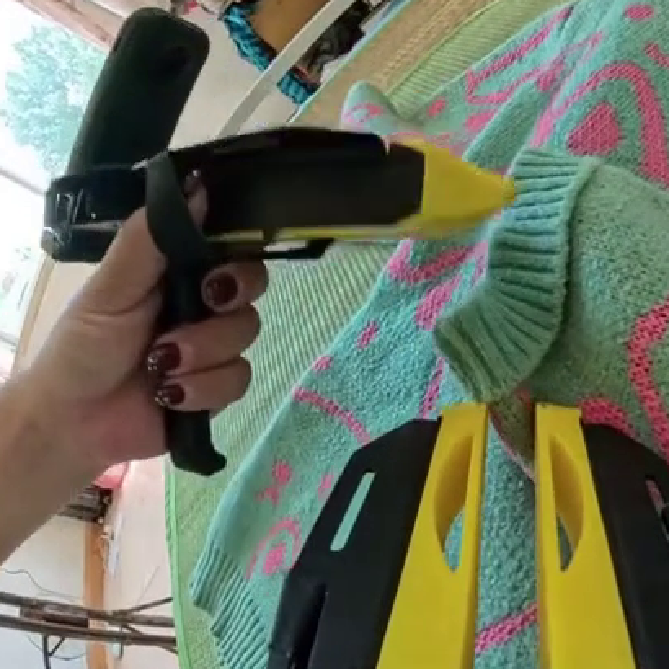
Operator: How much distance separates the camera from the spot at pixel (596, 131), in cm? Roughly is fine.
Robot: 17 centimeters
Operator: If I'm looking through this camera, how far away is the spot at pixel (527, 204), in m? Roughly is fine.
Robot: 0.16 meters
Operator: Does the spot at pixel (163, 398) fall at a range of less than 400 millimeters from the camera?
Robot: Yes
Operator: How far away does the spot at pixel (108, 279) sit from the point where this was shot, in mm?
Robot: 150 millimeters
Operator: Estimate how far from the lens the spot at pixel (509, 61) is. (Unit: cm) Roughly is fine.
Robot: 29 centimeters
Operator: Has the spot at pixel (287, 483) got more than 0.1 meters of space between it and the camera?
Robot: Yes
